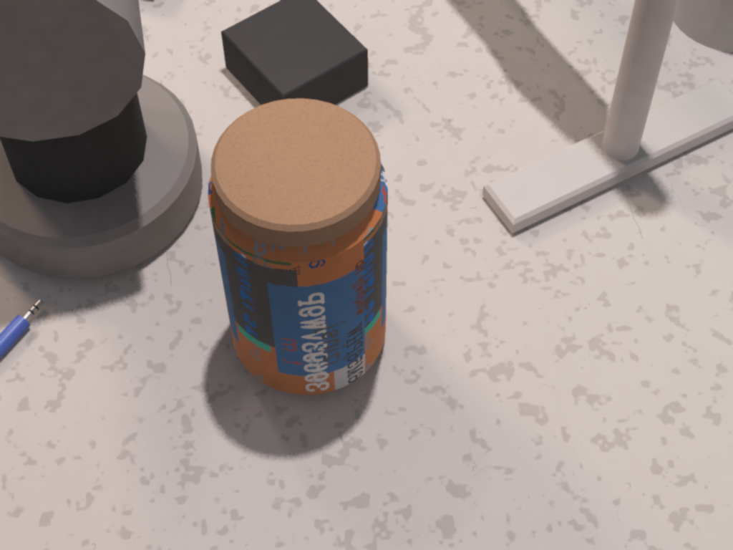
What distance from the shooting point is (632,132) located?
2.256ft

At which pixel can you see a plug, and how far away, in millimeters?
[16,328], 653 millimeters

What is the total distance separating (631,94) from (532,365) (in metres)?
0.149

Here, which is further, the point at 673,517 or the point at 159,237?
the point at 159,237

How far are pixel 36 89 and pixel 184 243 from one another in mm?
146

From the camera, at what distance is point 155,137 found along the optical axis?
688 mm

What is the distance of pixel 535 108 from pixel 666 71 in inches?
3.31

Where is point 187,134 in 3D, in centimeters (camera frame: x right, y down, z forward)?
(-9.6, -7.5, 68.9)

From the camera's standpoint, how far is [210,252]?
2.258ft

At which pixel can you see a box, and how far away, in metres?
[295,54], 0.726 metres

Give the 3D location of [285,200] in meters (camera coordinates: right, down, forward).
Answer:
(-0.033, -0.031, 0.531)

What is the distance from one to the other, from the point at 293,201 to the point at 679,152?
0.283 metres

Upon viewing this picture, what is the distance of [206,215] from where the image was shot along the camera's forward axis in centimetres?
70.2

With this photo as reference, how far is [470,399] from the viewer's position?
0.638 metres

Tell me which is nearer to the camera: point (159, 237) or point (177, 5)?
point (159, 237)

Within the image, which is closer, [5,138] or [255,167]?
[255,167]

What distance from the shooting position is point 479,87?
0.753 metres

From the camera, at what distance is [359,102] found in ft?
2.451

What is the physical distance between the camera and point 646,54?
0.638 metres
